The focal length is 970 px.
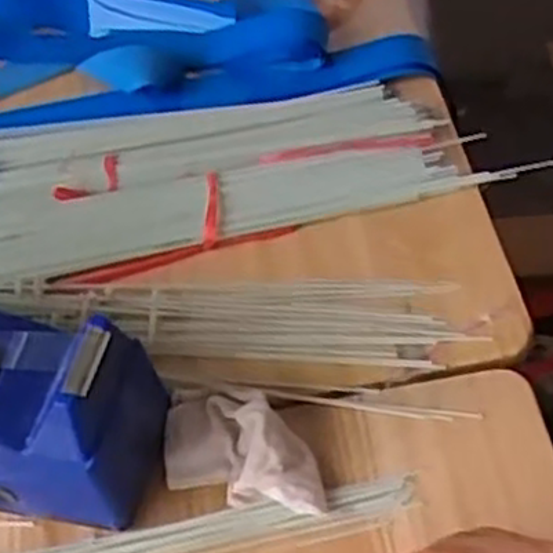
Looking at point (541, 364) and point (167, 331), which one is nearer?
point (167, 331)

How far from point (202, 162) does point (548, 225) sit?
1.197 ft

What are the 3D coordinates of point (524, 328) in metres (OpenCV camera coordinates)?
(0.131, 0.028, 0.512)

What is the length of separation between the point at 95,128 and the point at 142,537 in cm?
27.2

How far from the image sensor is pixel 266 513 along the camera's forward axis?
1.523 ft

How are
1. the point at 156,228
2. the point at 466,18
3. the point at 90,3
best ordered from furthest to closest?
the point at 466,18, the point at 90,3, the point at 156,228

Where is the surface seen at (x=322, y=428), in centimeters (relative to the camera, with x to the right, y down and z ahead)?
(2.3, 7.6, 49.8)

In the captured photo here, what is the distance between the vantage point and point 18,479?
0.447 meters

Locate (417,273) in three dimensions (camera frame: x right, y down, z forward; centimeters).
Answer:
(7.9, -0.2, 54.4)

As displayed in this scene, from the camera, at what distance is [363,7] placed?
0.702 metres

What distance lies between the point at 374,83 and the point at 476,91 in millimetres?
773

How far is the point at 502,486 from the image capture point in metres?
0.468

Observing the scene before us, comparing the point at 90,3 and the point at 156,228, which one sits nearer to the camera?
the point at 156,228

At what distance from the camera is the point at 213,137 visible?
1.968 ft

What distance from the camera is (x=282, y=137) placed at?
59.3 cm

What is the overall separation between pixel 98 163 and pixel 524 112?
913 millimetres

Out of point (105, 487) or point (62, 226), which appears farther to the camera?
point (62, 226)

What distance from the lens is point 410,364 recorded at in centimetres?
51.1

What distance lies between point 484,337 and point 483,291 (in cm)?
2.8

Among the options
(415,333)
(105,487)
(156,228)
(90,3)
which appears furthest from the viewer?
(90,3)

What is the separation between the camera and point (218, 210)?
568mm

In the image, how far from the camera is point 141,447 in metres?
0.472

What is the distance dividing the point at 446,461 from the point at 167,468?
0.135m
